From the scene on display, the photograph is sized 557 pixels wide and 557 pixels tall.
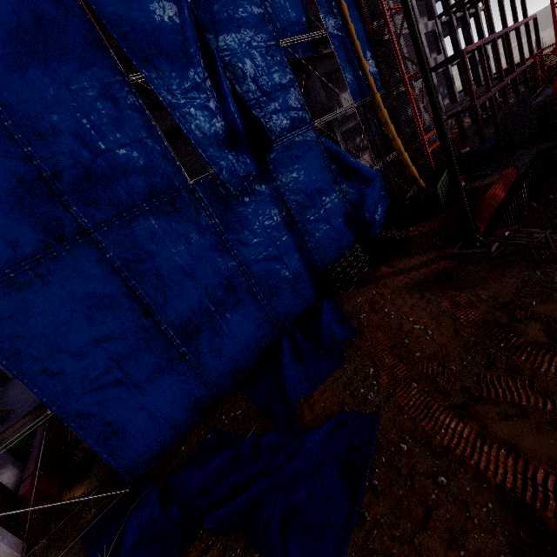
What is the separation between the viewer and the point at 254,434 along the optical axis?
29.8 feet

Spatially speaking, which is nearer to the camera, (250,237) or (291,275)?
(250,237)

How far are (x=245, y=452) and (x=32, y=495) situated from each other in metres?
7.69

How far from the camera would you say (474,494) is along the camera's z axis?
540cm

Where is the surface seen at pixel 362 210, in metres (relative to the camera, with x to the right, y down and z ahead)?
(5.17, -4.21, 17.16)

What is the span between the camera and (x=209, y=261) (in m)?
11.5

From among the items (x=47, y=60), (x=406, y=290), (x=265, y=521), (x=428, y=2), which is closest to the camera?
(x=265, y=521)

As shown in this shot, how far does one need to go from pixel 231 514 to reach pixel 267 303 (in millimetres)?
7754

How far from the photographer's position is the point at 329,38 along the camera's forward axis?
621 inches

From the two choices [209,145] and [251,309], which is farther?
[251,309]

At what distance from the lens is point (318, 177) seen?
15.1m

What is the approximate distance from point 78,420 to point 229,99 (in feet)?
42.6

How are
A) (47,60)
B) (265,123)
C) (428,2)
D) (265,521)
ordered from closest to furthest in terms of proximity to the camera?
1. (265,521)
2. (47,60)
3. (265,123)
4. (428,2)

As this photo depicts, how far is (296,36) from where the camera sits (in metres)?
14.4

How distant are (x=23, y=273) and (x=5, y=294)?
717 mm

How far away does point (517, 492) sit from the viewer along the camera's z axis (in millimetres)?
5059

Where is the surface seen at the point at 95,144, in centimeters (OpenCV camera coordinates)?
(-609, -447, 926)

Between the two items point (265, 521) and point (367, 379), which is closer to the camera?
point (265, 521)

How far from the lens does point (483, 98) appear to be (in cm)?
2297

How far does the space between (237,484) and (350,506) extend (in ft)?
10.9

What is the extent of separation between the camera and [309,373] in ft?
34.1

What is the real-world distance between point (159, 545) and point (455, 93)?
131ft

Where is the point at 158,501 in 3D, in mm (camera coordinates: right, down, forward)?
(-3558, 6638, 8281)
